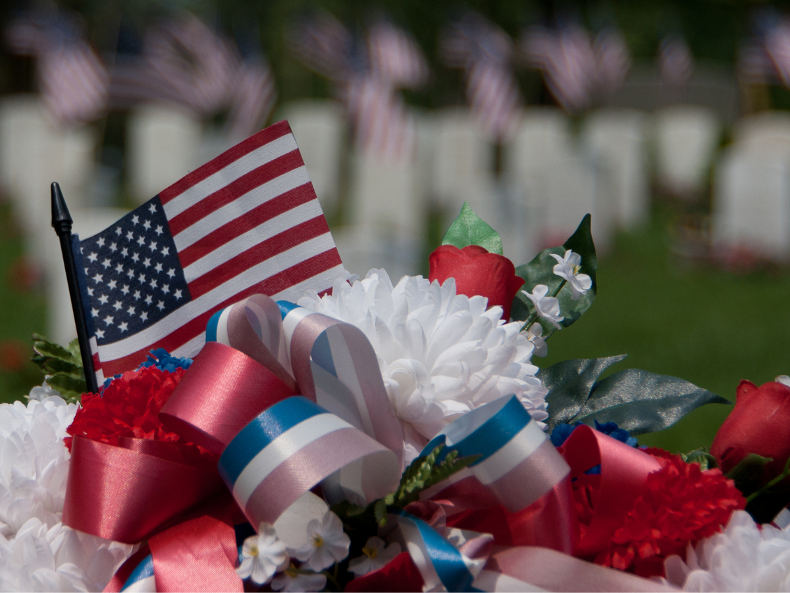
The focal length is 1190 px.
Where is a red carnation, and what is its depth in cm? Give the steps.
Location: (671, 515)
Edges: (604, 564), (720, 473)
Apparent size = √((720 − 604)² + (564 − 473)²) = 147 px
True size ≈ 8.5 cm
Distance = focal length × true size / apparent size = 1190 × 8.5 / 147 = 68.8 cm
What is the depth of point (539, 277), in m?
0.86
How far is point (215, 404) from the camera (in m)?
0.68
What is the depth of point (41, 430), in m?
0.75
